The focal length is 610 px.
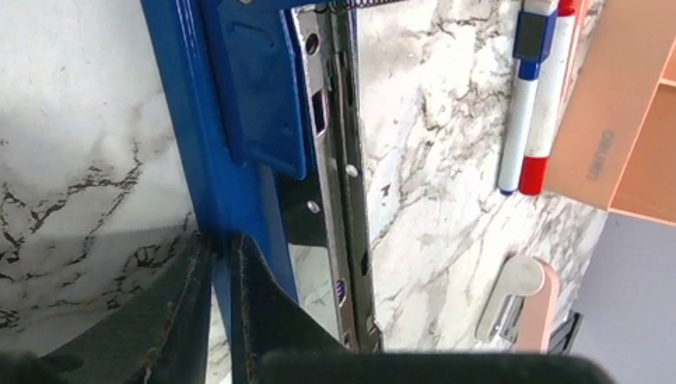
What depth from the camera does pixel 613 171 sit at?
0.392 meters

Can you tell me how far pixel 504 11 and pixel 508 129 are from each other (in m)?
0.071

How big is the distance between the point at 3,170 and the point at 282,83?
5.1 cm

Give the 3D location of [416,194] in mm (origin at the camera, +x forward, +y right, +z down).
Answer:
(253, 30, 1)

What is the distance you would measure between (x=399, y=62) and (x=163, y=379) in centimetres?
15.4

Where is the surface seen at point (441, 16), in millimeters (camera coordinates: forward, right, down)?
(214, 35, -61)

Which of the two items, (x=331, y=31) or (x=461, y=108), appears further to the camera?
(x=461, y=108)

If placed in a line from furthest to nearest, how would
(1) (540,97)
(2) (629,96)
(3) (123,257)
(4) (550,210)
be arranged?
(4) (550,210) > (2) (629,96) > (1) (540,97) > (3) (123,257)

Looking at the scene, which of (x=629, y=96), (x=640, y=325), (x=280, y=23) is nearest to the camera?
(x=280, y=23)

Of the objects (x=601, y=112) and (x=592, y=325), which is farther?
(x=592, y=325)

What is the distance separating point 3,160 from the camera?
9.6 cm

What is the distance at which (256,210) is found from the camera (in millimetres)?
141

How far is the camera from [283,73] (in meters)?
0.107

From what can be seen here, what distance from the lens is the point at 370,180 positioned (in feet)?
0.703

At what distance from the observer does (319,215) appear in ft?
0.432

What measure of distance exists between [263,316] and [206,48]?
2.08 inches

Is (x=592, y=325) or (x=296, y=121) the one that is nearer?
(x=296, y=121)

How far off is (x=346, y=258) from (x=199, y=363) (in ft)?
0.143

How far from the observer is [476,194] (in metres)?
0.317

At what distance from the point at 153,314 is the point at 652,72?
0.366 m

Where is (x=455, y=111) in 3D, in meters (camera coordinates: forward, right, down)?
(0.256, 0.047, -0.033)

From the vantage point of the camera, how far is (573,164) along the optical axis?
0.405 m

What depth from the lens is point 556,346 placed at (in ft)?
2.659
